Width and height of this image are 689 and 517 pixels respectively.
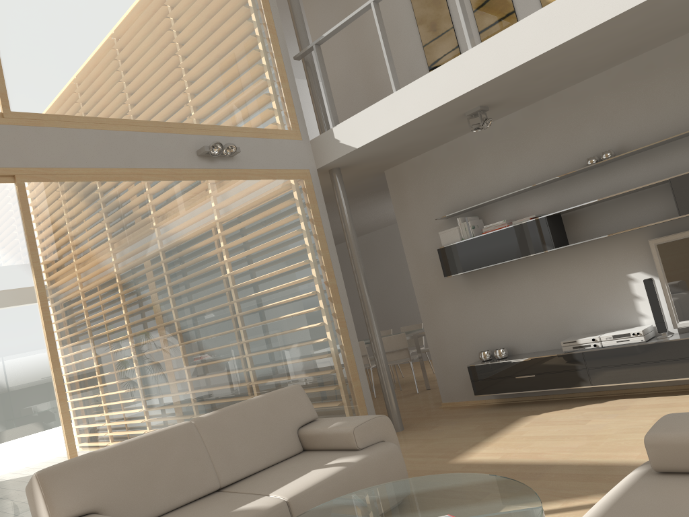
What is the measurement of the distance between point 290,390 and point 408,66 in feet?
12.8

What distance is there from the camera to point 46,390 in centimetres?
382

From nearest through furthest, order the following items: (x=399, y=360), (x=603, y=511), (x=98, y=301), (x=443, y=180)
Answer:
(x=603, y=511)
(x=98, y=301)
(x=443, y=180)
(x=399, y=360)

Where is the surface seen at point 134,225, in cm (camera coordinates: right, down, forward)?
(-157, -25, 447)

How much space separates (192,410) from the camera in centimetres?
445

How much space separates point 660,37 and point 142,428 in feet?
15.6

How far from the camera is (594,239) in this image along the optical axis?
196 inches

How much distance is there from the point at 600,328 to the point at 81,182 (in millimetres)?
4407

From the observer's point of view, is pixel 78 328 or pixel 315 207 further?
pixel 315 207

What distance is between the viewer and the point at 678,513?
180cm

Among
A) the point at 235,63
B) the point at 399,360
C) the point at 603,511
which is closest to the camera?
the point at 603,511

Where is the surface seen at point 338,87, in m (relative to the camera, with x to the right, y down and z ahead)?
(-0.07, -2.04, 7.12)

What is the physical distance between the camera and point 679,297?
15.4 feet

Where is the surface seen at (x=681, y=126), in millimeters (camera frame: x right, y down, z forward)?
(2628, -1030, 4648)

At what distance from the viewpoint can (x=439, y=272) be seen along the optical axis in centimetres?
638

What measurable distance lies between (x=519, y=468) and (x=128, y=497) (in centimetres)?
241

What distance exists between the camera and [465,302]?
6.20 meters

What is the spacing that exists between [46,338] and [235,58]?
120 inches

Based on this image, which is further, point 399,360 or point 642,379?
point 399,360

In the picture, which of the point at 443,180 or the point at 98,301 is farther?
the point at 443,180

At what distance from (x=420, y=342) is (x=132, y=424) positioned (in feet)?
19.4

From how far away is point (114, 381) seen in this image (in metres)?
4.10

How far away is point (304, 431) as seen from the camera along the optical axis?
392cm
